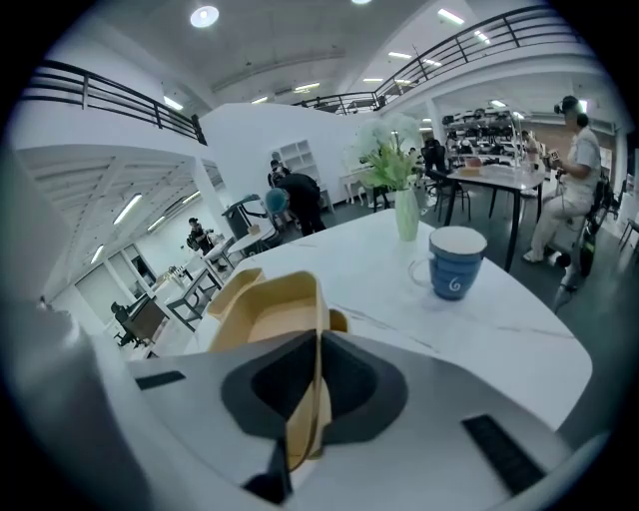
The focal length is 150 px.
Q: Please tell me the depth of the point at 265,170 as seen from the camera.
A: 124 inches from the camera.
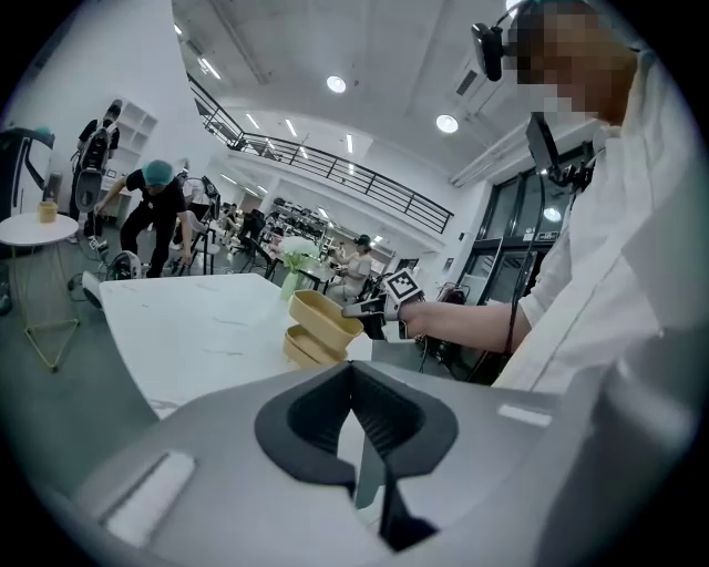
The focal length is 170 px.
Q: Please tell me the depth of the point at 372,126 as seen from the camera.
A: 136 inches from the camera.
